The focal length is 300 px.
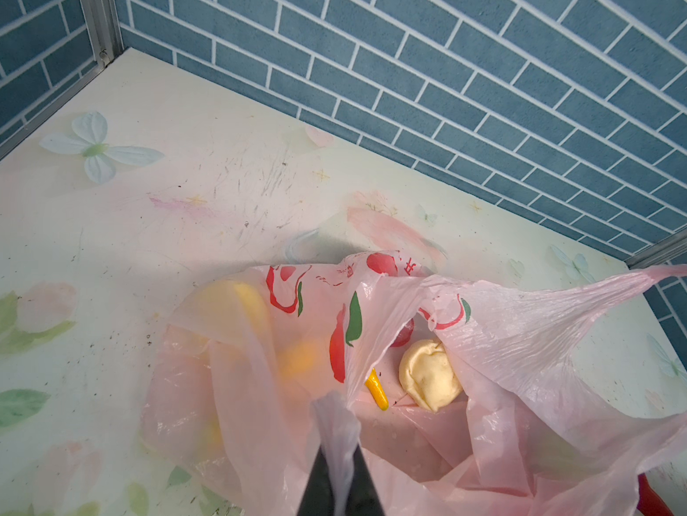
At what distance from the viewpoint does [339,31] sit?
480mm

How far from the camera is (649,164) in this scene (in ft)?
1.965

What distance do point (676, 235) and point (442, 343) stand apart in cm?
80.6

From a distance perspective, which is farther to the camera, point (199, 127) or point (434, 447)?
point (199, 127)

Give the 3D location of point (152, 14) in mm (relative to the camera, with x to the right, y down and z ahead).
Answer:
(-296, -351, 482)

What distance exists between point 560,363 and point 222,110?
0.538m

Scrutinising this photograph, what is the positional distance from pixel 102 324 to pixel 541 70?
670mm

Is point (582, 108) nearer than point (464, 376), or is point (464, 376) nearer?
point (464, 376)

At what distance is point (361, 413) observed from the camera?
0.975 ft

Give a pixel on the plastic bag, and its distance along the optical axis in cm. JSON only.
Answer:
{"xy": [542, 341], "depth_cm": 25.2}

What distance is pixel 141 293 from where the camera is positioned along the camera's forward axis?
11.32 inches

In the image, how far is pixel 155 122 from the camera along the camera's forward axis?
1.377 ft

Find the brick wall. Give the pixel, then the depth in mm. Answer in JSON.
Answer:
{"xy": [474, 107], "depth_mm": 547}

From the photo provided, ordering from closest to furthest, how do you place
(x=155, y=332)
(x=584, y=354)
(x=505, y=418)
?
(x=505, y=418) < (x=155, y=332) < (x=584, y=354)

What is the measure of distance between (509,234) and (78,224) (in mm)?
682

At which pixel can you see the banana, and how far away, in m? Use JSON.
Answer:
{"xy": [375, 387], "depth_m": 0.304}

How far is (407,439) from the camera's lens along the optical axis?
0.980 feet

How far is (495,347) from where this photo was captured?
10.40 inches

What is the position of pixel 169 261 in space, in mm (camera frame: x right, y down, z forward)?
(-189, 4, 316)

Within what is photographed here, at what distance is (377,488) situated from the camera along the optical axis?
0.176 meters
